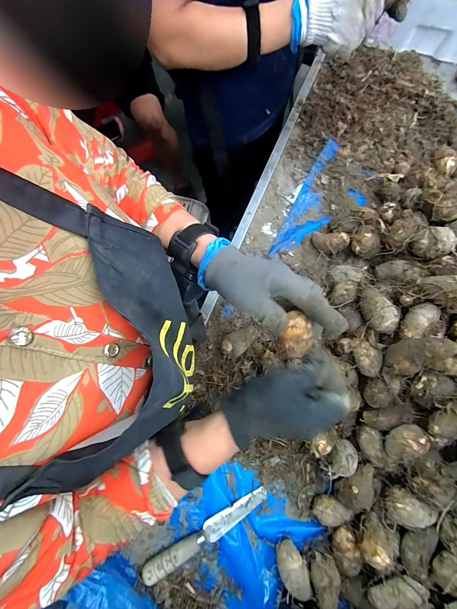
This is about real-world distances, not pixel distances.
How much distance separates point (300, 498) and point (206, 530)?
0.151m

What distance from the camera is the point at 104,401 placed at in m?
0.215

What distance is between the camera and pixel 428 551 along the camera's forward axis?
37.1 cm

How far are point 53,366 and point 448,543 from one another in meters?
0.513

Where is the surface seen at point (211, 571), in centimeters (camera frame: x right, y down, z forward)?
(-2.5, 40.0, 41.6)

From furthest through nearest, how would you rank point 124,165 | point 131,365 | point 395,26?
1. point 395,26
2. point 124,165
3. point 131,365

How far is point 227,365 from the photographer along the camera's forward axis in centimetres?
47.8

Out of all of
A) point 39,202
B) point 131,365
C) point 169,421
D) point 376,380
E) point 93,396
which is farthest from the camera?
point 376,380

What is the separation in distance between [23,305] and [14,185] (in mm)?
71

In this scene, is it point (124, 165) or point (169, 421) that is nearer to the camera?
point (169, 421)

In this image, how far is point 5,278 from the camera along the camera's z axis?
16.5 centimetres

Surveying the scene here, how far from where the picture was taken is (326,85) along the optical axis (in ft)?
2.156

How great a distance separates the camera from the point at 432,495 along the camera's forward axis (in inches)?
14.14

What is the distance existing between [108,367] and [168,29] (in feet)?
1.569

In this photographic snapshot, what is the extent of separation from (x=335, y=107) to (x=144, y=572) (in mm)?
918

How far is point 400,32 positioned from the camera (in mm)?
671

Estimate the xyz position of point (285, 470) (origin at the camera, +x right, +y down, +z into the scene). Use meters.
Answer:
(0.091, 0.266, 0.444)

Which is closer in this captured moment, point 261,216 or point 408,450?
point 408,450

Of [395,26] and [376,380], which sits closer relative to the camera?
[376,380]

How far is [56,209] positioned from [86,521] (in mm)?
264

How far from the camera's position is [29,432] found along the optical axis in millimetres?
172

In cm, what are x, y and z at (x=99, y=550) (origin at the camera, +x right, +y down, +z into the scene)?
(-11.9, 22.7, 25.7)

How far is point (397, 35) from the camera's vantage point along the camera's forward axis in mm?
676
